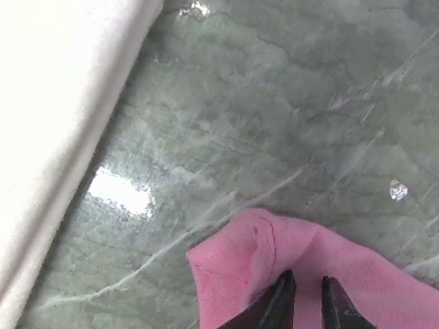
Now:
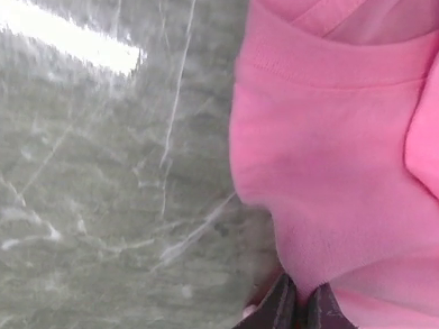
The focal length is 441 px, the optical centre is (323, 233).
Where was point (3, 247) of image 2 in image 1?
out of view
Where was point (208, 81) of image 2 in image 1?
out of view
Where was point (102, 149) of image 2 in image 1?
out of view
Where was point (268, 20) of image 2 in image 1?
out of view
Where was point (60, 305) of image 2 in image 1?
out of view
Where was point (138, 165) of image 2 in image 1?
out of view
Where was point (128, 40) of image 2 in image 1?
out of view
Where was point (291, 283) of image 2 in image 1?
on the gripper
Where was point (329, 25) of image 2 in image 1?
out of view
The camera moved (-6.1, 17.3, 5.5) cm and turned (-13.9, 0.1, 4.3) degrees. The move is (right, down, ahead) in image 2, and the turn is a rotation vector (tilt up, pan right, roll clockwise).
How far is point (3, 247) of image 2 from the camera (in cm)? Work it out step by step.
Same point in image 1: out of view, so can't triangulate
Depth by eye ≈ 18.6 cm
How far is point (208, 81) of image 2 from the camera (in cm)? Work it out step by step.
Same point in image 1: out of view, so can't triangulate
Depth by eye ≈ 16.7 cm
